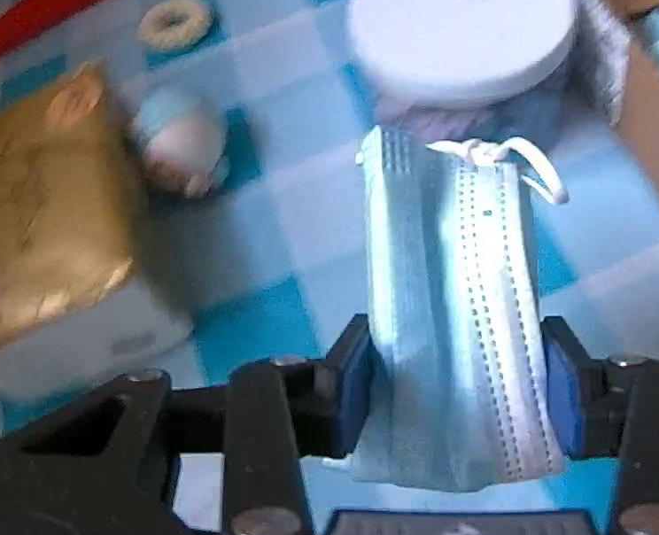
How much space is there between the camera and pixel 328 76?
0.35m

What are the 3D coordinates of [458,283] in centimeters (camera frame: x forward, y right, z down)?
(13.9, 2.7, 0.3)

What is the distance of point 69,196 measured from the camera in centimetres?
26.7

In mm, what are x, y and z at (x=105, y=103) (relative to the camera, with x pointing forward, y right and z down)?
(296, -109, -74)

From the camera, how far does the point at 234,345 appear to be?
28.8 centimetres

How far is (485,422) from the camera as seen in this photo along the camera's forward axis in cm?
13.1

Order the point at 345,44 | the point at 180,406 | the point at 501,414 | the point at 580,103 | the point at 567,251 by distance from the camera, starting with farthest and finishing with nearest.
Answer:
1. the point at 345,44
2. the point at 580,103
3. the point at 567,251
4. the point at 501,414
5. the point at 180,406

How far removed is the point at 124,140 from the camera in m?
0.30

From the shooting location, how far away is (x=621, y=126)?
0.899ft

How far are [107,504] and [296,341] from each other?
216 mm

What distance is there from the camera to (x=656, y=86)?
0.744 feet

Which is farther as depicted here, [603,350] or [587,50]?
[587,50]

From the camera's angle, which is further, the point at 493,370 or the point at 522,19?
the point at 522,19

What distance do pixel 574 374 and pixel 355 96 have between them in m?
0.26

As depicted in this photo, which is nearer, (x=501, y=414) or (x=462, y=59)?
(x=501, y=414)

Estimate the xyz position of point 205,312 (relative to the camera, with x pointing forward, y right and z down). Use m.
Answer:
(0.299, -0.057, 0.021)

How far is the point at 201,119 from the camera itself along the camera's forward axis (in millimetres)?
308

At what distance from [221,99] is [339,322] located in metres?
0.15

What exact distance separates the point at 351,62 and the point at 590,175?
148 millimetres

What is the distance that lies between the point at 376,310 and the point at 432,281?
0.01 m

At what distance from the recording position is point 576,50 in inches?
11.43

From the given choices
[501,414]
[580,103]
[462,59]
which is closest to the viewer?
[501,414]

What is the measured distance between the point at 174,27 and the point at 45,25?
4.56 inches
